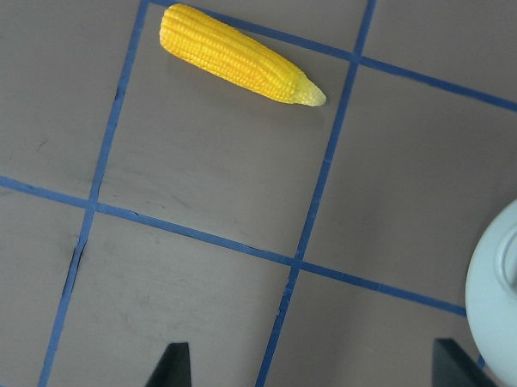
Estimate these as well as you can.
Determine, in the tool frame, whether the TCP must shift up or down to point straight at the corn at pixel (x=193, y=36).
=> up
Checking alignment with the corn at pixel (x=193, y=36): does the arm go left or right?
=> left
